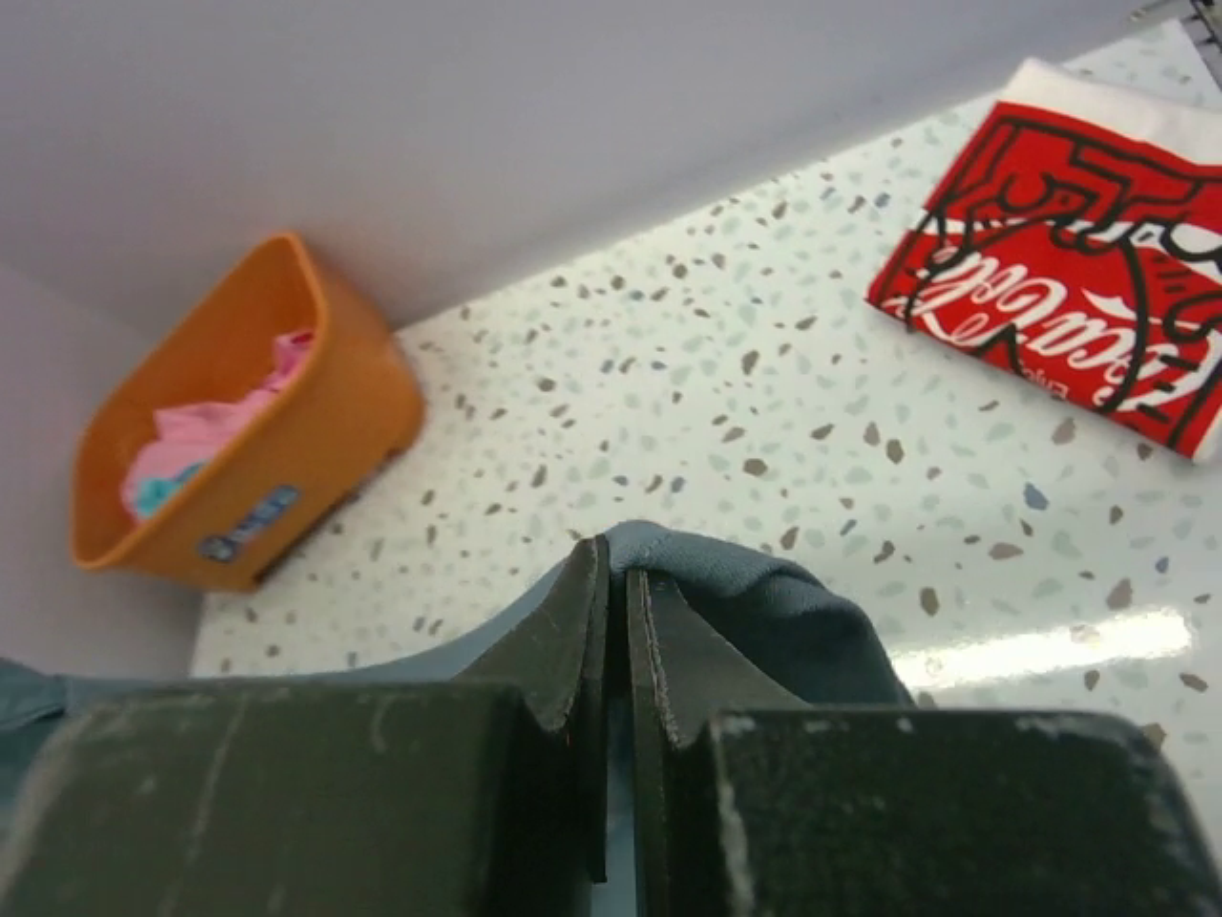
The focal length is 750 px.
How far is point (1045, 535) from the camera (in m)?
0.511
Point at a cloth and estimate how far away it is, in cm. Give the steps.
Pixel: (1058, 258)
Endpoints: (1036, 383), (1165, 101)
Span in pixels = sqrt((1165 - 1036)**2 + (383 - 101)**2) = 310 px
Actual span ~ 22.7 cm
Depth = focal length * actual span / span in pixels = 750 * 22.7 / 310 = 54.9 cm
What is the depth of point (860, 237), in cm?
66.8
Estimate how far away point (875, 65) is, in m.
0.673
